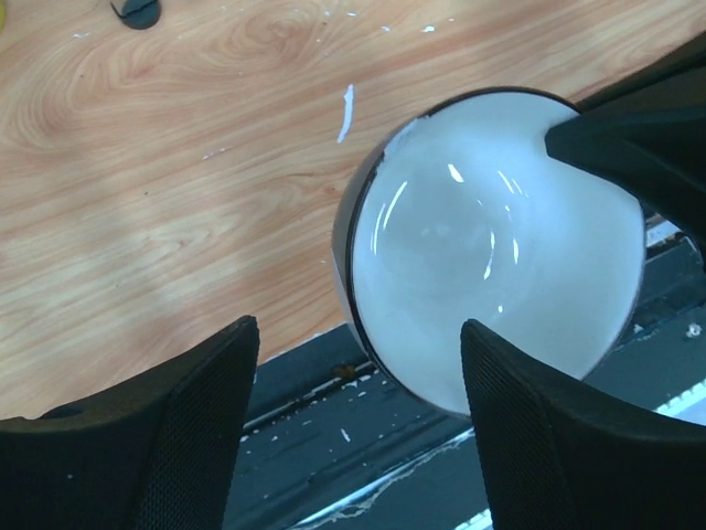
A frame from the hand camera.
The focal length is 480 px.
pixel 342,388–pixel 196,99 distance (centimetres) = 18.2
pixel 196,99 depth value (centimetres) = 25.9
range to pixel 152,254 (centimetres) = 25.9
